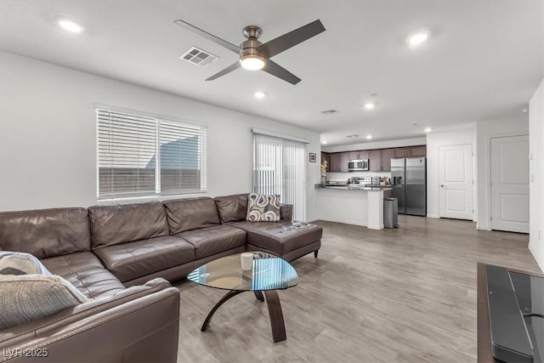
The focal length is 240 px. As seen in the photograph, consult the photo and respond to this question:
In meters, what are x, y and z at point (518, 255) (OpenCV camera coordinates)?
(3.74, 1.13, 3.59)

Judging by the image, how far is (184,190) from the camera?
12.2 feet

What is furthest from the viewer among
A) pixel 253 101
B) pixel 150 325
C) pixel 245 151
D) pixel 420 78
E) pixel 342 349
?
pixel 245 151

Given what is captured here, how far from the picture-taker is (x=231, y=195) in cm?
424

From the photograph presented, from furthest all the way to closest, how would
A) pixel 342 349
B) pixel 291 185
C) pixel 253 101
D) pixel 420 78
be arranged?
pixel 291 185 → pixel 253 101 → pixel 420 78 → pixel 342 349

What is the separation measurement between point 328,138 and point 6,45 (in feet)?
21.9

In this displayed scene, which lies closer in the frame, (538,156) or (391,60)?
(391,60)

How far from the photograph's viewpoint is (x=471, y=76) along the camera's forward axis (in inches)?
113

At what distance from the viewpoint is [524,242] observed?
13.9ft

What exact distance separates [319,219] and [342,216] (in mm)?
671

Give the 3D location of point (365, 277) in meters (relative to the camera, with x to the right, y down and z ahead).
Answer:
(1.14, 1.17, 2.88)

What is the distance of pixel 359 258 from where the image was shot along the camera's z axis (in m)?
3.51

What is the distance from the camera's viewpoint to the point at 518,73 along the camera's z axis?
2803 millimetres

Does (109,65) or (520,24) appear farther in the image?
(109,65)

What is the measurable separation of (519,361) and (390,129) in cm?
620

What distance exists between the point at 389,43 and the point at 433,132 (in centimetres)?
543

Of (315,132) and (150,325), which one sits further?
(315,132)

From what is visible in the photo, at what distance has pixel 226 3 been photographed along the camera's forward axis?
1.65 m

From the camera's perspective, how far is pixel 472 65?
8.38 feet

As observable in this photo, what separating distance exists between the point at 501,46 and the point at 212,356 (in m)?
3.59

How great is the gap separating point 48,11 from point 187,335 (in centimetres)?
264

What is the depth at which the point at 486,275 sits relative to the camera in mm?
1167

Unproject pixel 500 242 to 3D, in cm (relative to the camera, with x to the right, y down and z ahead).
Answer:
(412, 110, 426)
